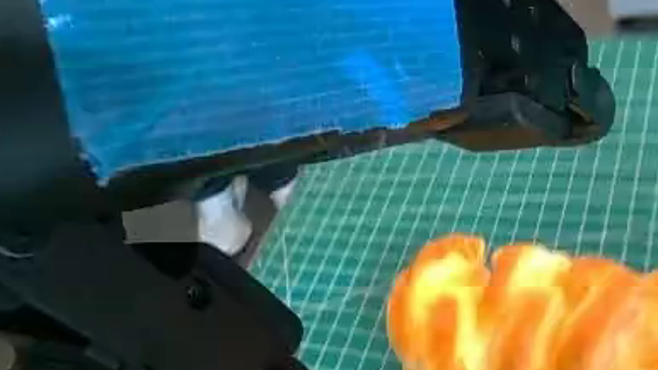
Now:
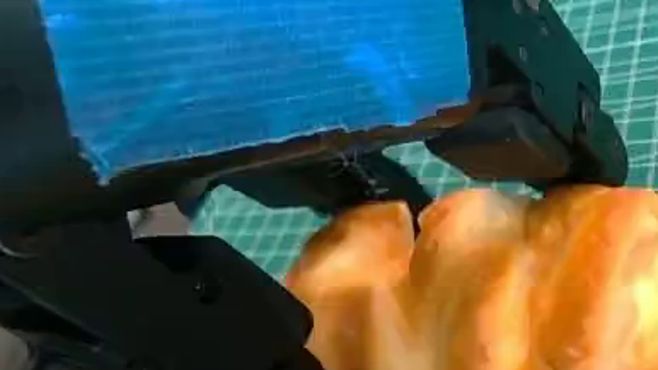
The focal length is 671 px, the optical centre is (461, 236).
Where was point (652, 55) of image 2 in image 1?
[631, 150]
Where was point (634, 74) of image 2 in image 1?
[618, 163]
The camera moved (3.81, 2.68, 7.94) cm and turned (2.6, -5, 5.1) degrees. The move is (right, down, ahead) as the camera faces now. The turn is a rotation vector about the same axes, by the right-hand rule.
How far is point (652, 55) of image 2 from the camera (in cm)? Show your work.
Same point in image 1: (631, 150)
Lens distortion: small
Without the rotation = (631, 150) rotated by (-2.6, 5, -5.1) degrees = (686, 161)
Shift in y = 161 - 55 = 106 px
Pixels from centre = 161 - 236 = -75 px
Depth = (focal length · move down - pixels from centre · move ahead) / shift = (671 · 2.68 - (-75) · 7.94) / 106 = (1798.28 - (-595.5)) / 106 = 2393.78 / 106 = 22.6 cm
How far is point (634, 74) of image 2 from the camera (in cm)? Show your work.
Same point in image 1: (618, 163)
Lens distortion: small
Without the rotation = (618, 163) rotated by (-2.6, 5, -5.1) degrees = (674, 176)
Shift in y = 176 - 74 = 102 px
Pixels from centre = 176 - 236 = -60 px
Depth = (focal length · move down - pixels from centre · move ahead) / shift = (671 · 2.68 - (-60) · 7.94) / 102 = (1798.28 - (-476.4)) / 102 = 2274.68 / 102 = 22.3 cm
